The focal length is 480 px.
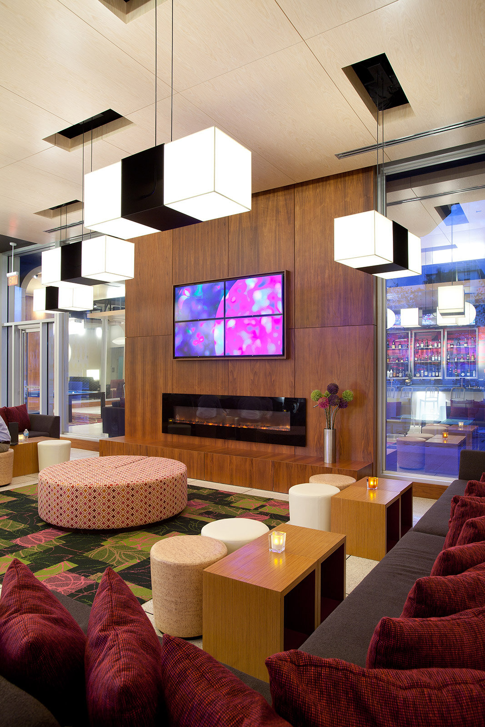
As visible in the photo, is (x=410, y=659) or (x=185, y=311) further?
(x=185, y=311)

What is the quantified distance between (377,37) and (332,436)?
3424mm

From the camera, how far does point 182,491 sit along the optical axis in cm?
435

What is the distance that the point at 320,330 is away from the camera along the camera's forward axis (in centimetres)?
534

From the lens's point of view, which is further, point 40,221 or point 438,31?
point 40,221

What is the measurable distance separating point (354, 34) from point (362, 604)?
3.35 m

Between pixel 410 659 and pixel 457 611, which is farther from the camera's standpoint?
pixel 457 611

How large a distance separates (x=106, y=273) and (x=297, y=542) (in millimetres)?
3156

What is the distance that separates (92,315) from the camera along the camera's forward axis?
321 inches

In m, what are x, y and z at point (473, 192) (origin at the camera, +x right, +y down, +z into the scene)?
(2.27, -1.67, 4.70)

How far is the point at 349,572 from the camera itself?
10.2 ft

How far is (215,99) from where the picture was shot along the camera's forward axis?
388 cm

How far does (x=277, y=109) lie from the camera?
13.1ft

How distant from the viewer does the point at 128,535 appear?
3846mm

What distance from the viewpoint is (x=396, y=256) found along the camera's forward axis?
12.6 feet

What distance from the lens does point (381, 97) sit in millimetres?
4074

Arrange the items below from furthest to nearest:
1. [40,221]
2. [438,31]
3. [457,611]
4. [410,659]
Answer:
[40,221] > [438,31] > [457,611] > [410,659]

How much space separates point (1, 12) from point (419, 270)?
357 cm

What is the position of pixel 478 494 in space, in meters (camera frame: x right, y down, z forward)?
(1.26, 0.70, 2.56)

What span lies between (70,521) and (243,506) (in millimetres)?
1574

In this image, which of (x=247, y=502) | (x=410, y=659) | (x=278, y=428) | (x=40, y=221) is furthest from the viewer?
(x=40, y=221)

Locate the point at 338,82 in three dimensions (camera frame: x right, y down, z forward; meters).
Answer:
(0.72, -2.12, 3.61)

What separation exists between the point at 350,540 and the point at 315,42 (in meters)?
3.41
